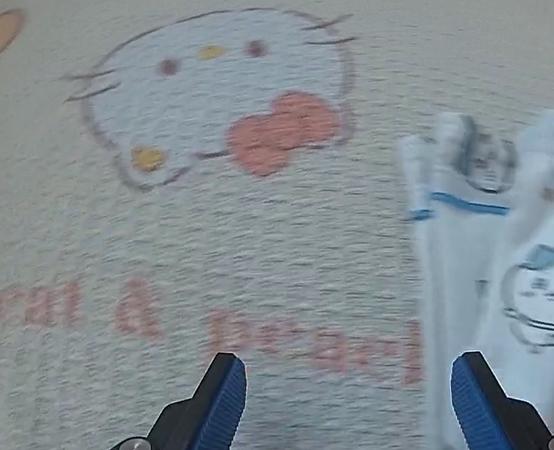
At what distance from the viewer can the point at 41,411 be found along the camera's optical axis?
5.74 inches

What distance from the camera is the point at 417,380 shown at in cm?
14.6

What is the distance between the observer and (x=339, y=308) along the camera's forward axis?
0.526 ft

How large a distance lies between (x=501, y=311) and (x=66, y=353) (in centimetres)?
16.4

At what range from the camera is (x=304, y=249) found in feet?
0.559

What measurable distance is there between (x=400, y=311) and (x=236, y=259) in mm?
66

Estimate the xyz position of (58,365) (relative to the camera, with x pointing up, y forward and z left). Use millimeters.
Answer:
(-53, 154, 89)

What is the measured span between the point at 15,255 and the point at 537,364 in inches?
8.41

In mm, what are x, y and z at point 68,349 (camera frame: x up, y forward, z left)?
(-47, 157, 84)

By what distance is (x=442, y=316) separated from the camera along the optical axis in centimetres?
14.8

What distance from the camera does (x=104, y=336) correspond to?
0.525 feet

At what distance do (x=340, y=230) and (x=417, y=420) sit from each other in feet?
0.258

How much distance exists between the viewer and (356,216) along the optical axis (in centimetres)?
17.6

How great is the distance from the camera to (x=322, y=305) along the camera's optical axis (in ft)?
0.528

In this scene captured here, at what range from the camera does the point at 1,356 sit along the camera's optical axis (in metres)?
0.156

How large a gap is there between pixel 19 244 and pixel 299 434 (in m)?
0.146

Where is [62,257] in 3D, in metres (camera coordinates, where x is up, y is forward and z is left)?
(-0.013, 0.174, 0.093)

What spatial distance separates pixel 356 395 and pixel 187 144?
128 mm
